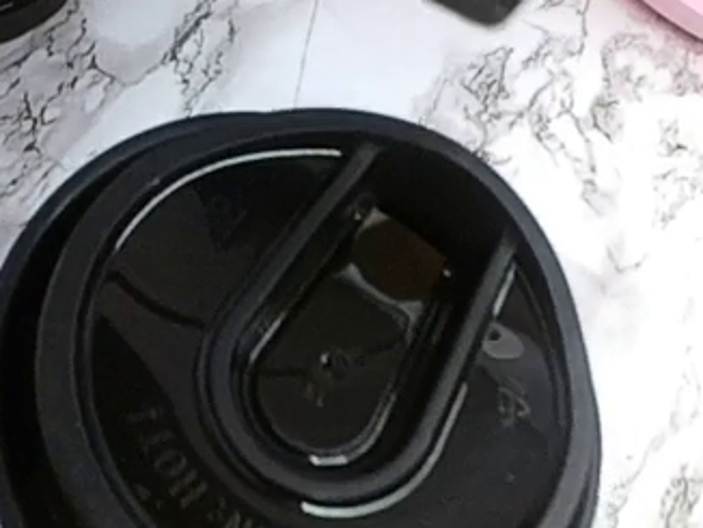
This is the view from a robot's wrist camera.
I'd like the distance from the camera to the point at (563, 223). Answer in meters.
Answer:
The depth is 0.267 meters.
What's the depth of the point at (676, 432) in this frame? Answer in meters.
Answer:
Roughly 0.236 meters.
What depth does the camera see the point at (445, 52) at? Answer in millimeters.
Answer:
Close to 293 millimeters.
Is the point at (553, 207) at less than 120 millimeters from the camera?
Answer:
No.
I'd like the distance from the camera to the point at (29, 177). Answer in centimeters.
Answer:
It's 22.3 centimeters away.
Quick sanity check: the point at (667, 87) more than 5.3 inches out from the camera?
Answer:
Yes.
